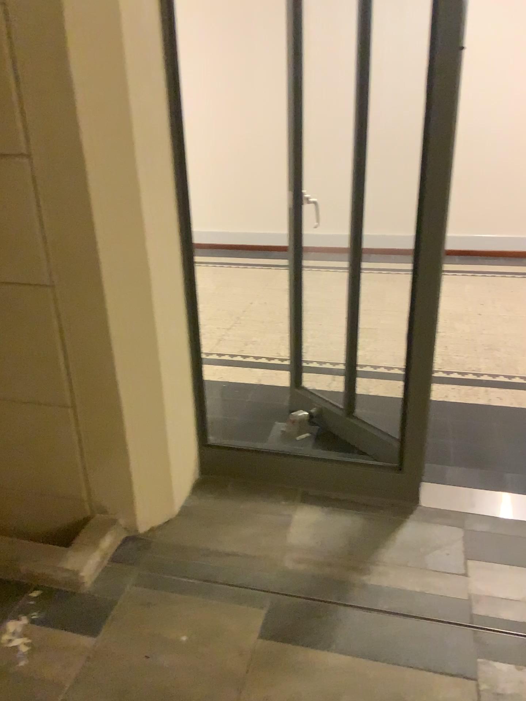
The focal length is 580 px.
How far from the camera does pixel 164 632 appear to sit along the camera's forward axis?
1.71 meters

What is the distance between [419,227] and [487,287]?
10.4 feet

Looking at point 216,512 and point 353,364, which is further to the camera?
point 353,364

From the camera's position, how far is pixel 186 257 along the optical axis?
6.77 feet

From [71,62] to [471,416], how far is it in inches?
89.1

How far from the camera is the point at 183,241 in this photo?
2029mm

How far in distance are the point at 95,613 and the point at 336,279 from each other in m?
2.11

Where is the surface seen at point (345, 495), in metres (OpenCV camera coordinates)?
(0.33, 0.60, 2.27)

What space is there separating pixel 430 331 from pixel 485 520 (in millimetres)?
743

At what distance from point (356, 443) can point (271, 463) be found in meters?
0.35

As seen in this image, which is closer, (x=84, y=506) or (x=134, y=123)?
(x=134, y=123)

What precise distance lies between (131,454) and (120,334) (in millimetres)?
437

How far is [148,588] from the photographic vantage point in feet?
6.13

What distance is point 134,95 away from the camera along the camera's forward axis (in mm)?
1664

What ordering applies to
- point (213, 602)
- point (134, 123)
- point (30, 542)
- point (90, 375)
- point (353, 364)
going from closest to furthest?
point (134, 123) < point (213, 602) < point (90, 375) < point (30, 542) < point (353, 364)

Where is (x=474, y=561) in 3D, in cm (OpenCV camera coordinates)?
(70, 72, 193)

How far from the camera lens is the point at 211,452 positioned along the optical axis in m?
2.49

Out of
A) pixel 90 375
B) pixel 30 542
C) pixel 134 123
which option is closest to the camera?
pixel 134 123

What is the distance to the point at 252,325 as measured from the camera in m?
4.17

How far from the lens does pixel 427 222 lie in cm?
185

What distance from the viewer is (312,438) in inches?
103

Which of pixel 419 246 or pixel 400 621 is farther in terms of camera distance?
pixel 419 246

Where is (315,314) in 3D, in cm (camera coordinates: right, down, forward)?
(30, -16, 329)
